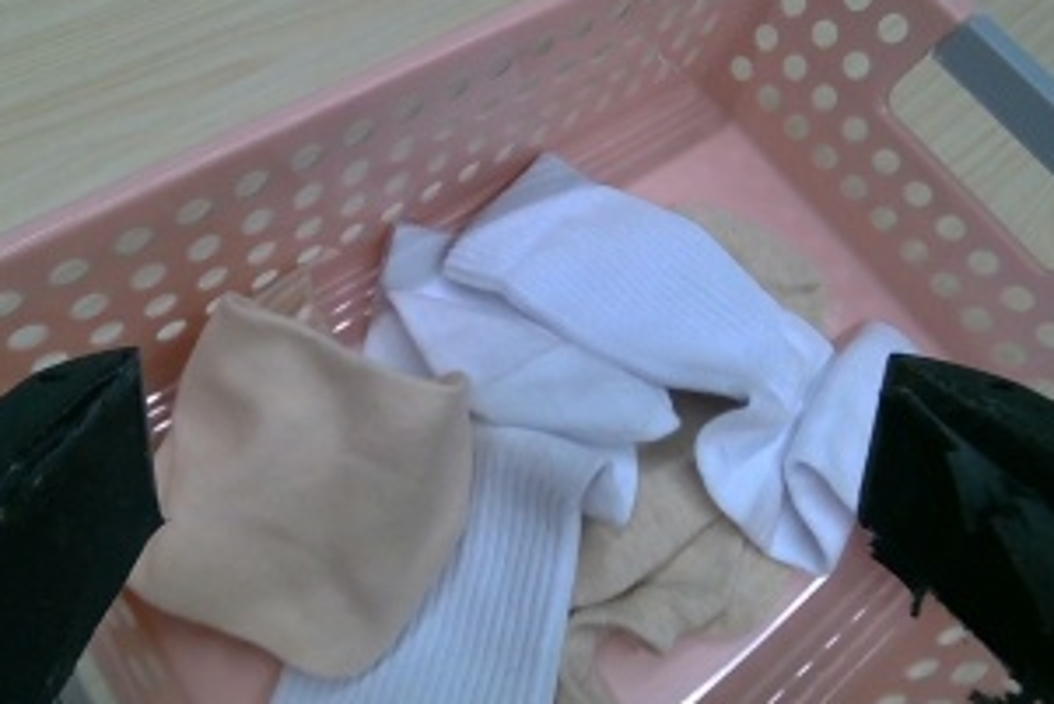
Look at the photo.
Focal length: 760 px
Would taping a card over the left half of the image leave the beige sock at (316,453) mostly uncovered? no
To slip past the basket at (698,68) without contact, should the gripper travel along the left or right part of the frame? left
If the image were spun half a turn in its own plane, would the bundled white sock at (593,260) lie to the right or left of the beige sock at (316,453)? left
